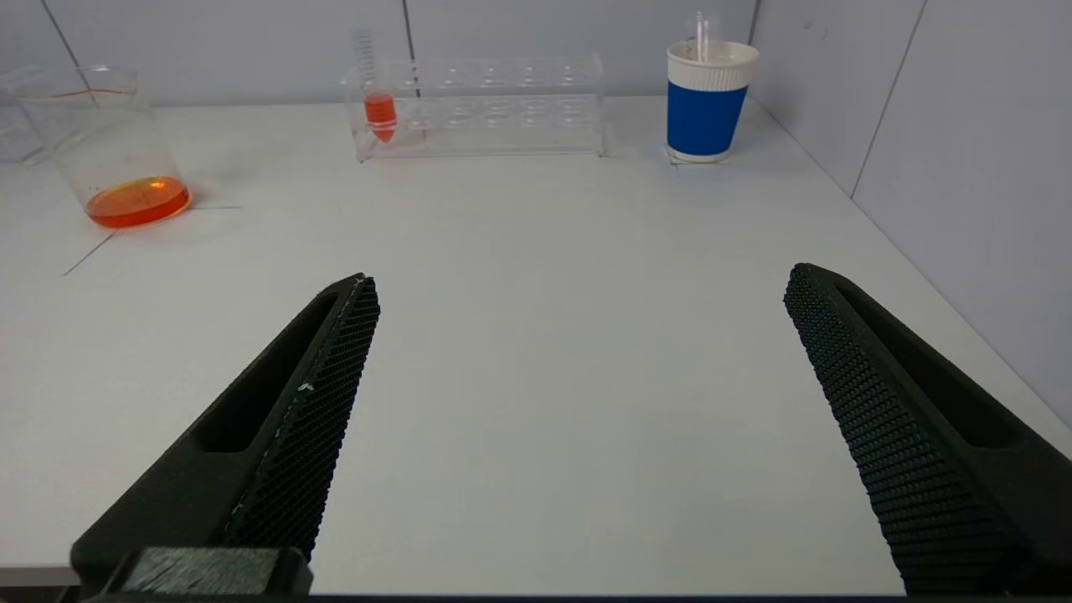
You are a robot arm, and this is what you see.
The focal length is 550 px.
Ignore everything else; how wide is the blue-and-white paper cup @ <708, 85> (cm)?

Around 6 centimetres across.

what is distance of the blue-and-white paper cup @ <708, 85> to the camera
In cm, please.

Close to 45 centimetres.

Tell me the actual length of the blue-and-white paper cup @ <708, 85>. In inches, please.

I make the blue-and-white paper cup @ <708, 85> about 4 inches.

